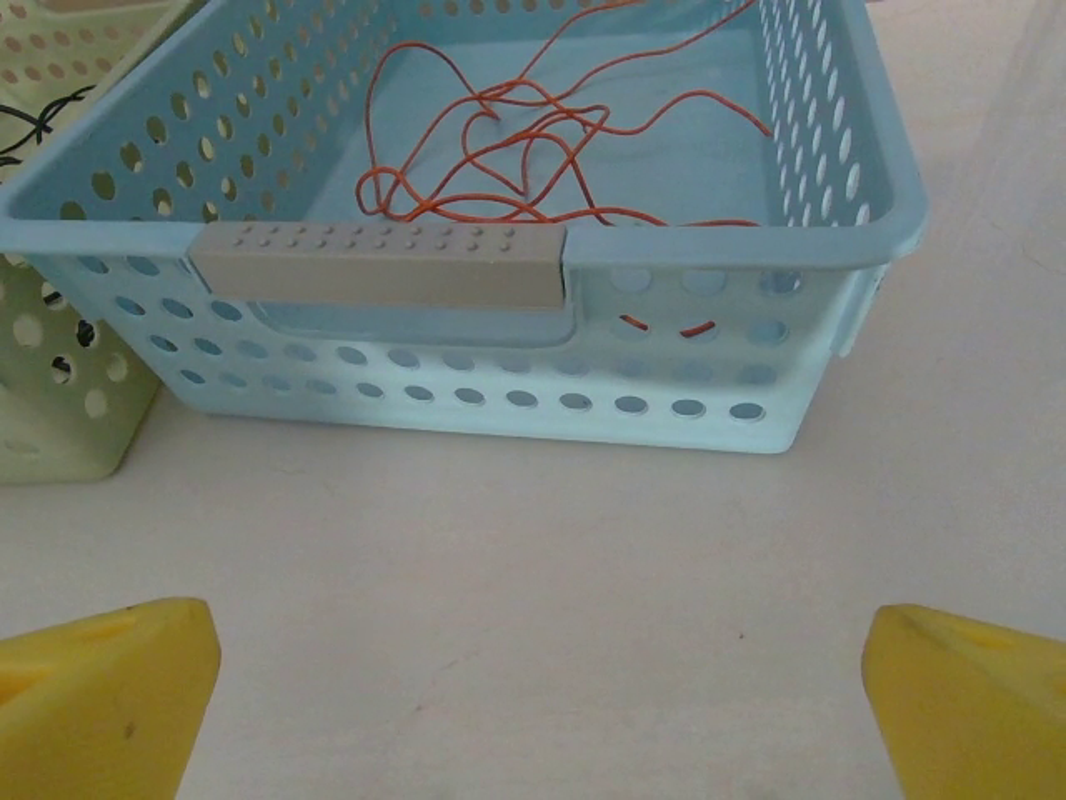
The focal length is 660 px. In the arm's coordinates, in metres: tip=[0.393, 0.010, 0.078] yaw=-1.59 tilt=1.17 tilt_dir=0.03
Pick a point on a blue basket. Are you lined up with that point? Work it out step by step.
Blue basket: pixel (500, 399)
Going straight down, the gripper lands at: (570, 743)
Offset right in the image ≈ -0.013 m
Offset up in the image ≈ 0.078 m
Image right, in the arm's axes = (cos(yaw), sin(yaw)) = (cos(-1.59), sin(-1.59)) = (-0.019, -1.000)
Image up, in the arm's axes = (-sin(yaw), cos(yaw)) = (1.000, -0.019)
Move = offset right × image right + offset up × image up = -0.013 × (-0.019, -1.000) + 0.078 × (1.000, -0.019) = (0.078, 0.012) m
New position = tip + move = (0.393, 0.010) + (0.078, 0.012) = (0.471, 0.022) m
Distance to move = √(0.078² + 0.012²) = 0.079 m
Lined up (within 0.02 m)? 0.079 ≥ 0.02, so no
